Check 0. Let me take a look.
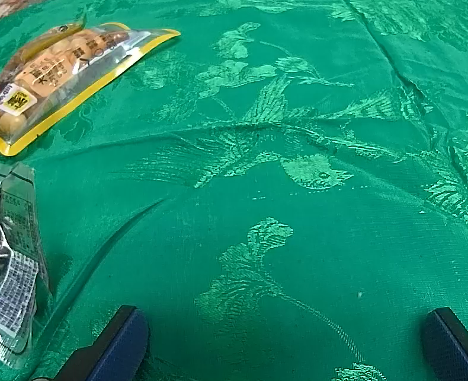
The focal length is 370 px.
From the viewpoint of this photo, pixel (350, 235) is 13 cm away.
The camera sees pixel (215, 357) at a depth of 11 cm.
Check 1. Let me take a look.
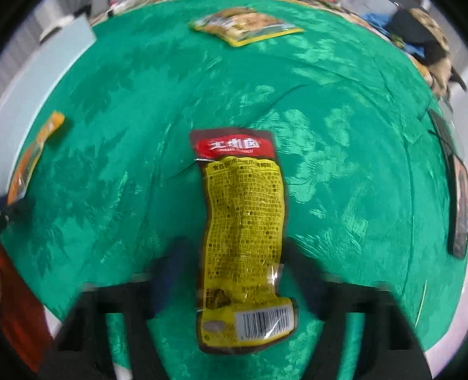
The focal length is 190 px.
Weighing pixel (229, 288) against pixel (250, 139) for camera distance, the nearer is pixel (229, 288).
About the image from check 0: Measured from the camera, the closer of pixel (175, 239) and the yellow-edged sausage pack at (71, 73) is pixel (175, 239).
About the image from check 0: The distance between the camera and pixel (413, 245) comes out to 12 cm.
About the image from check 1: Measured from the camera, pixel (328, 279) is 7 cm away.
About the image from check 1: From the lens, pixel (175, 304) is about 11 cm away.
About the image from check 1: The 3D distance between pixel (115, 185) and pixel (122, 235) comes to 4 cm.
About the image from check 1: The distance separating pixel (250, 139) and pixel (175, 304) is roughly 13 cm.
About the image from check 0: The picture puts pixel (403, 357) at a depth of 10 cm.
